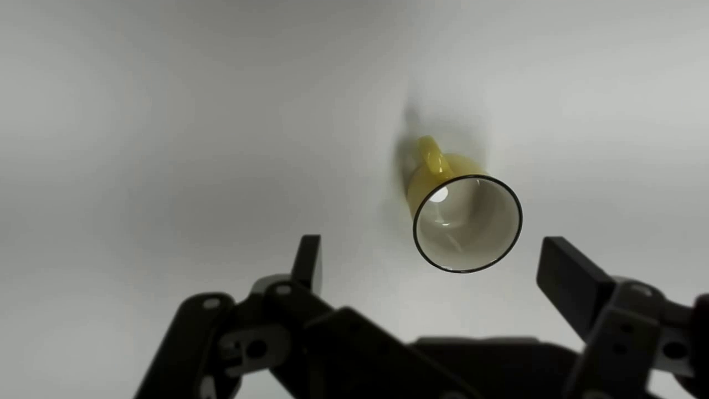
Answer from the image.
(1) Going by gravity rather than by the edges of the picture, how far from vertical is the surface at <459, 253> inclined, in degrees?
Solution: 0 degrees
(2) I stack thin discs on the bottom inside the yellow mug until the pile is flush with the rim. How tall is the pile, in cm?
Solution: 8.9 cm
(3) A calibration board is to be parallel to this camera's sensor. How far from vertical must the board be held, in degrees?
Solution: 67 degrees
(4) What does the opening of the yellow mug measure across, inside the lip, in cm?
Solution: 8.9 cm
